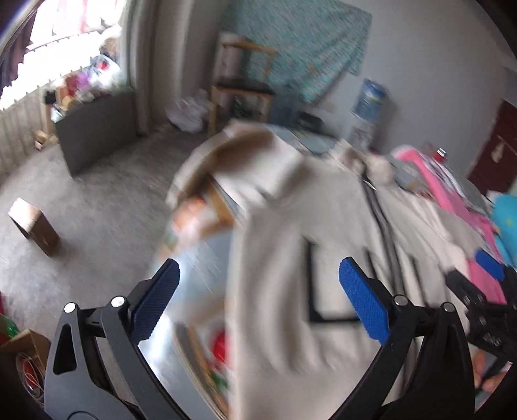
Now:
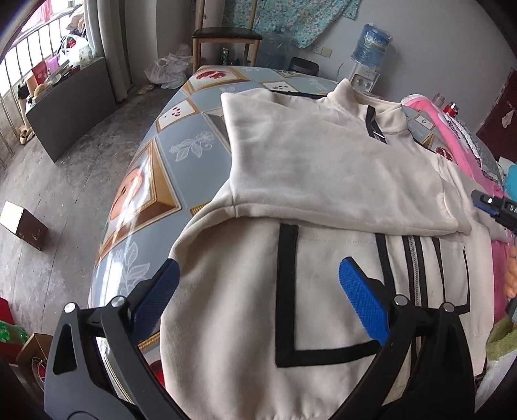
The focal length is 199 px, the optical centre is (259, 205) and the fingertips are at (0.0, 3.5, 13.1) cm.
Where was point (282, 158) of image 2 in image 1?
[297, 197]
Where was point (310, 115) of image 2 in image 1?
[317, 169]
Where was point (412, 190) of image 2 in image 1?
[396, 224]
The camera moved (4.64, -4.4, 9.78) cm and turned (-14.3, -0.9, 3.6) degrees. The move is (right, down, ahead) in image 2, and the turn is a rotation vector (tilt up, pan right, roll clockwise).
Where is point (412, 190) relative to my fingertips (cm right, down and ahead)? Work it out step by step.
Match in image 1: (396, 224)
Lens distortion: too large to triangulate
Depth ≈ 23.0 cm
Right of the camera ≈ 22.6 cm
Down from the camera ≈ -2.3 cm
Offset = (right, down, depth) − fingertips = (22.6, -2.3, 23.0) − (0.0, 3.5, 13.1) = (22.6, -5.8, 9.9) cm
Would closing now pinch that exact spot? no
